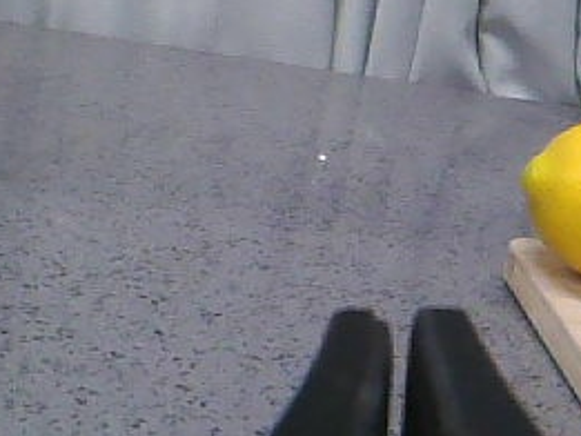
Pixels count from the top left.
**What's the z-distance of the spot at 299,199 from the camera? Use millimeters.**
530 millimetres

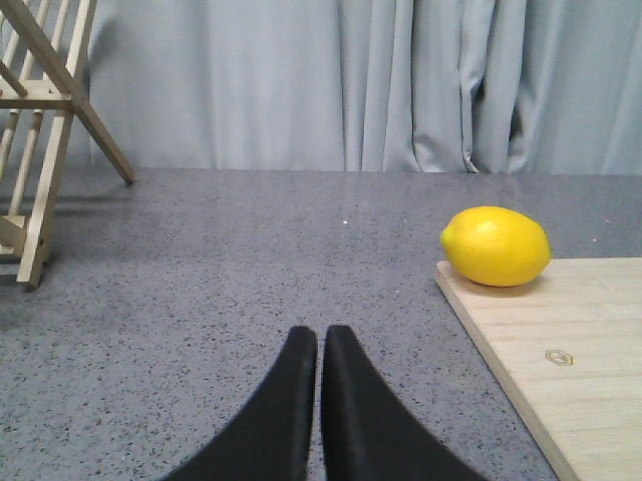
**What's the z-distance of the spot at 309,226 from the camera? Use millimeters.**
564 millimetres

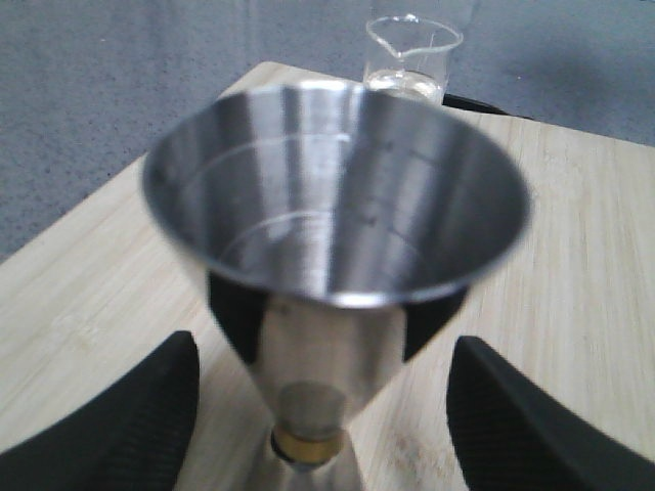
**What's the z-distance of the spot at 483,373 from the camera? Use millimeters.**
99 millimetres

